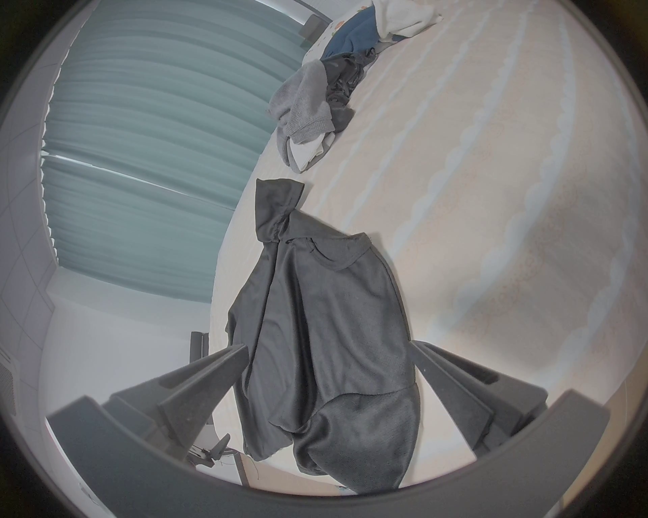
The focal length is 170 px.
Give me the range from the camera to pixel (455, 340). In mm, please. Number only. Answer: 95
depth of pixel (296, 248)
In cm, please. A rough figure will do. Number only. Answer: 28
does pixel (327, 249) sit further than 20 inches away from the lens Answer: No
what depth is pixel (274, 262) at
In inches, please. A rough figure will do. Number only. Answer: 13
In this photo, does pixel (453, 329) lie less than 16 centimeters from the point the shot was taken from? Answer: Yes
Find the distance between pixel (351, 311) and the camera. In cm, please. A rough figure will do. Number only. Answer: 17
